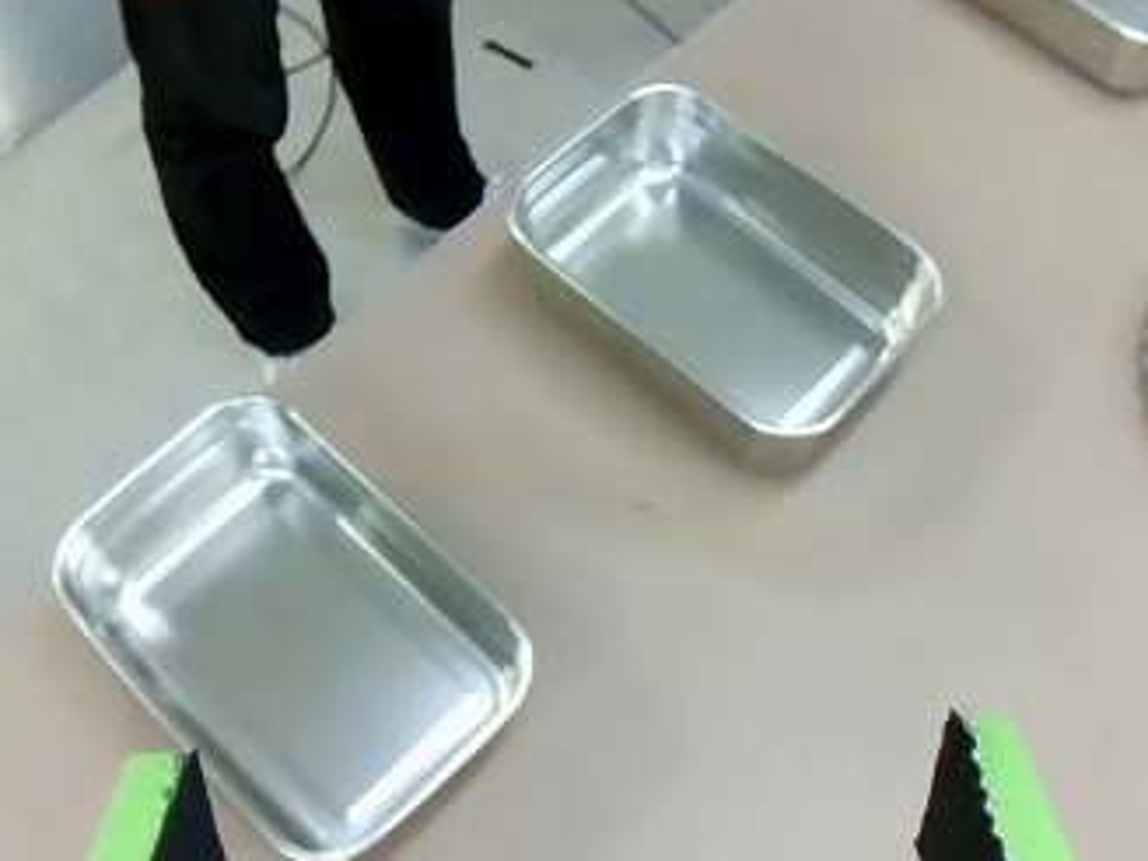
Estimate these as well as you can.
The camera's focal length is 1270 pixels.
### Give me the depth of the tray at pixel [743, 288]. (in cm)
60.3

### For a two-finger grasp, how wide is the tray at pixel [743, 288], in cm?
18.1

